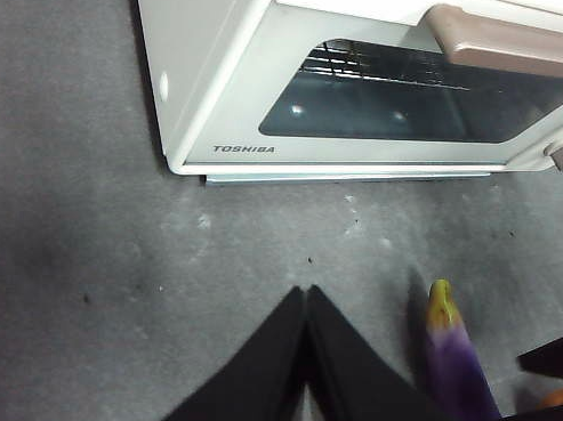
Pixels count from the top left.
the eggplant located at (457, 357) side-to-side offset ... right by 0.098 m
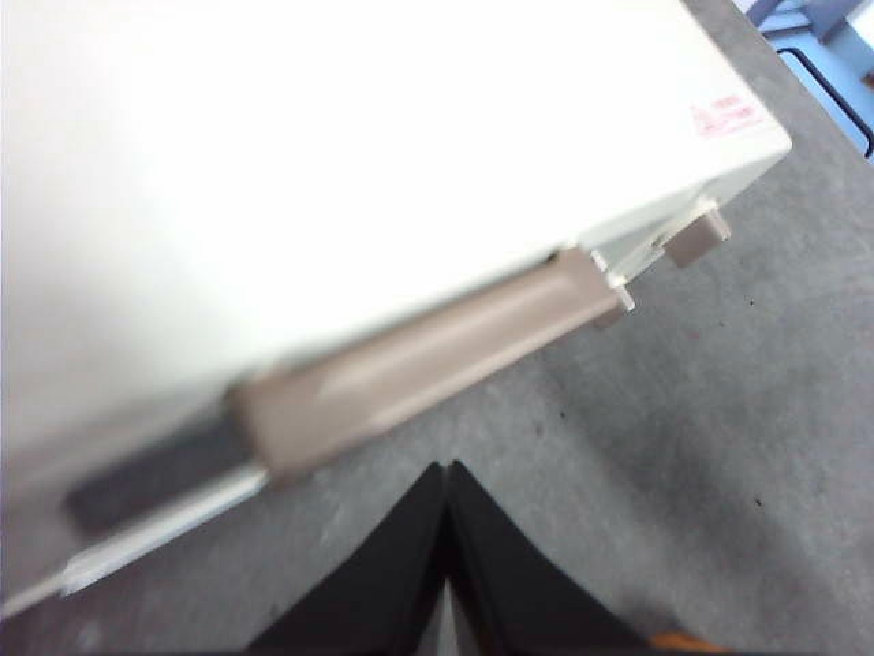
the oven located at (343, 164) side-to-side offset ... left by 0.031 m
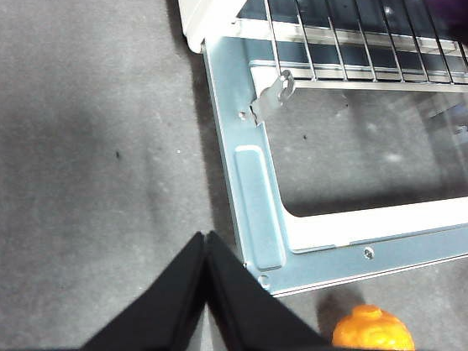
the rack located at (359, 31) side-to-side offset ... right by 0.123 m
